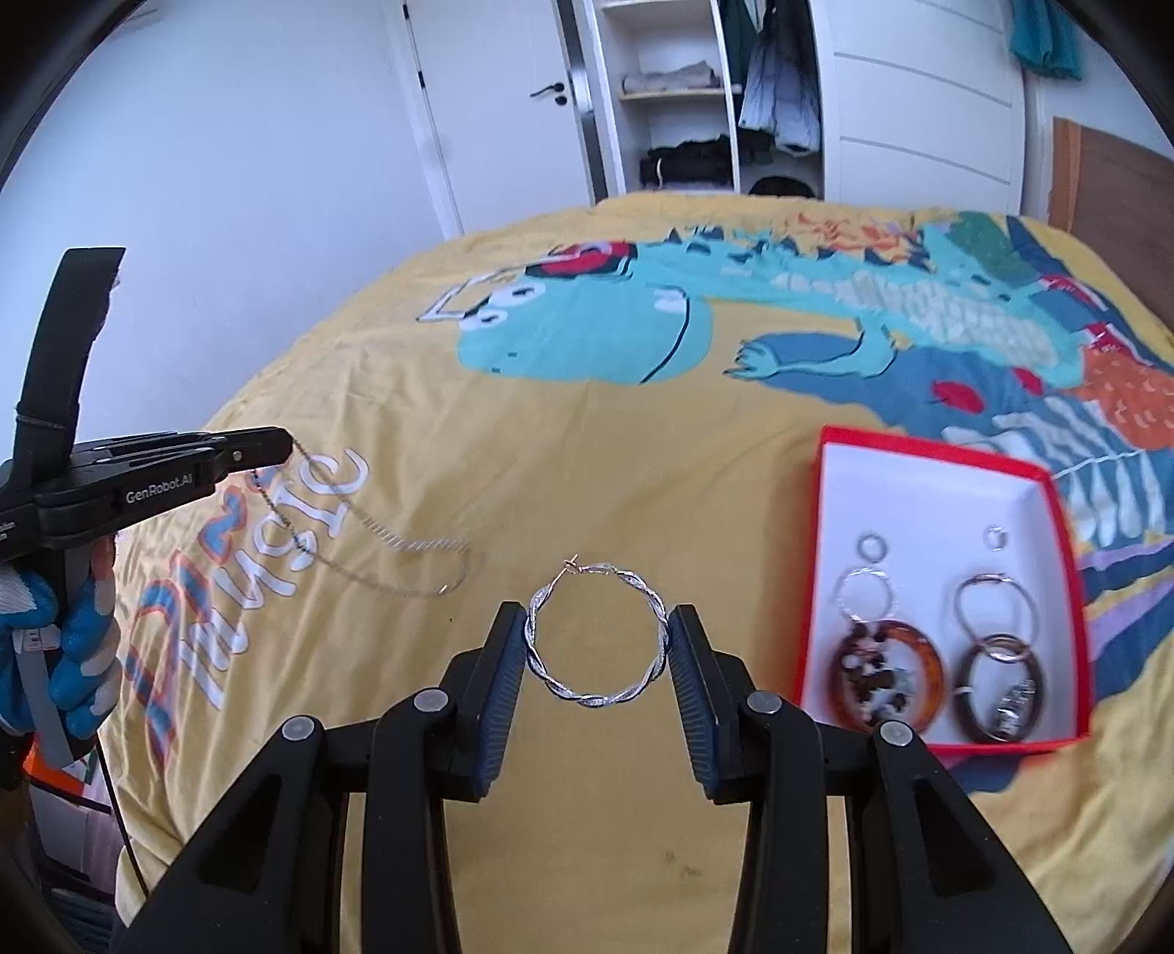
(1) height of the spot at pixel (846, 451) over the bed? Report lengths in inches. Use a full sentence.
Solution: Measured up from the bed, the spot at pixel (846, 451) is at 0.8 inches.
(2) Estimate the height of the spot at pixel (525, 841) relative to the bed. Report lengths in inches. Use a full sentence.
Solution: Relative to the bed, the height of the spot at pixel (525, 841) is 0.0 inches.
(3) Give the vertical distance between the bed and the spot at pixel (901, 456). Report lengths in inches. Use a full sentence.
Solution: The spot at pixel (901, 456) is 1.0 inches above the bed.
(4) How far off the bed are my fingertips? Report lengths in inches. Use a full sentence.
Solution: To bring its tips level with the bed, the hand must descend 4.8 inches.
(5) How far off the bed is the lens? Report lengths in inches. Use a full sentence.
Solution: The camera is 9.5 inches above the bed.
